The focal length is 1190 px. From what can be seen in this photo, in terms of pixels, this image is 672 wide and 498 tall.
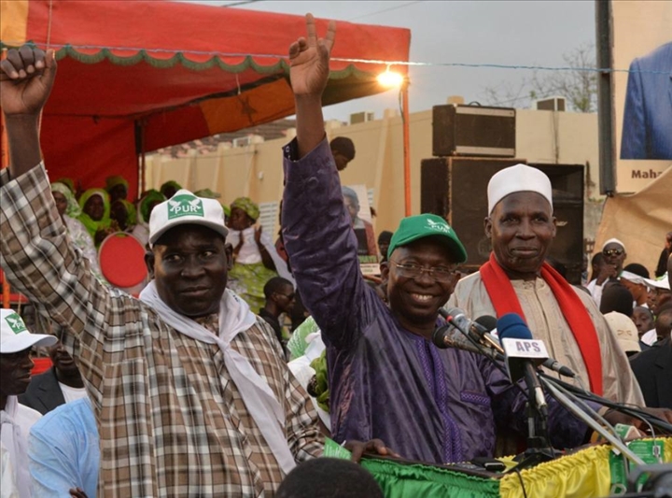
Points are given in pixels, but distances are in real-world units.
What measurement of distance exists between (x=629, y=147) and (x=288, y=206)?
9416 millimetres

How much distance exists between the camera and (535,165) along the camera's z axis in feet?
41.3

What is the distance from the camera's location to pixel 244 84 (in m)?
13.9

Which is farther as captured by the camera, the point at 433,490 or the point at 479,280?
the point at 479,280

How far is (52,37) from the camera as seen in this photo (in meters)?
9.96

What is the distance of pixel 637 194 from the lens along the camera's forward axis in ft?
40.7

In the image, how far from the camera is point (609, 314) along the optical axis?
9.03 m

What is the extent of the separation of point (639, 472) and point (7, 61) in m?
2.13

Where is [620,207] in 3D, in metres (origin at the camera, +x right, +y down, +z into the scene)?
(3.00, -0.43, 12.59)

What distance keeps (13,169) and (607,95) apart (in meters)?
10.0

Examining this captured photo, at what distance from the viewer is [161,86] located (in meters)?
14.0

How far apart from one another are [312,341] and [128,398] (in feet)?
9.55

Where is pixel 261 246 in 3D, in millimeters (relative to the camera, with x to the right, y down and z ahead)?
(-772, -29, 12406)

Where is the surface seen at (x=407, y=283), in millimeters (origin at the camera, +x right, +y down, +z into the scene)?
(241, 117, 4031)

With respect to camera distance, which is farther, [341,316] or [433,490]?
[341,316]

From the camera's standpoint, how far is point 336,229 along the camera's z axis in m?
3.83

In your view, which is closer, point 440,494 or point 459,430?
point 440,494

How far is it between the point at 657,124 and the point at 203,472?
9759 millimetres

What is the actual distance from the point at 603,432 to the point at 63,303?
1619 mm

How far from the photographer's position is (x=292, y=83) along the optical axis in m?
3.82

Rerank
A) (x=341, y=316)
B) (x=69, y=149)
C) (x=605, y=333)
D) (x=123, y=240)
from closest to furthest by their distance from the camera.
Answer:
(x=341, y=316) → (x=605, y=333) → (x=123, y=240) → (x=69, y=149)

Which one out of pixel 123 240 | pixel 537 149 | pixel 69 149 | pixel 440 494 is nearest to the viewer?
pixel 440 494

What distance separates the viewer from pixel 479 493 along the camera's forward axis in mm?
3094
